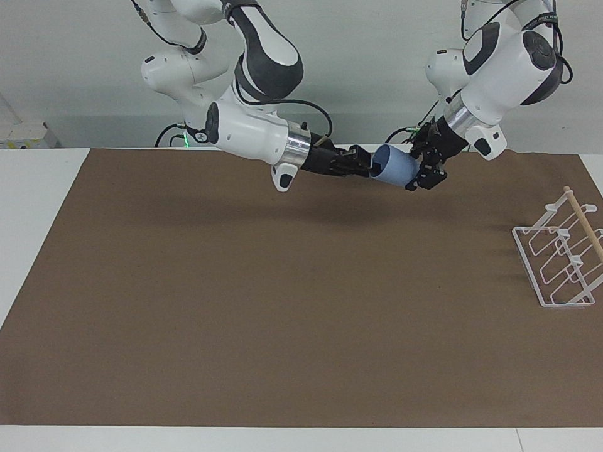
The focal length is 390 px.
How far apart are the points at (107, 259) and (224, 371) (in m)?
0.44
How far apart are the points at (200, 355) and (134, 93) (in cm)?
139.2
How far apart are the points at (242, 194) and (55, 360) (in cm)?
59.5
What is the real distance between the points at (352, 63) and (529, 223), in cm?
102.7
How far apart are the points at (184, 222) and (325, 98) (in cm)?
104.2
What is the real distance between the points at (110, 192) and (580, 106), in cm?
211.0
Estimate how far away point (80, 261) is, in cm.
99.0
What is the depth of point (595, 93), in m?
1.84
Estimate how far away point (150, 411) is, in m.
0.79
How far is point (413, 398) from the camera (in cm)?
81.2
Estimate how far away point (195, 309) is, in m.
0.92
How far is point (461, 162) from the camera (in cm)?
121.3
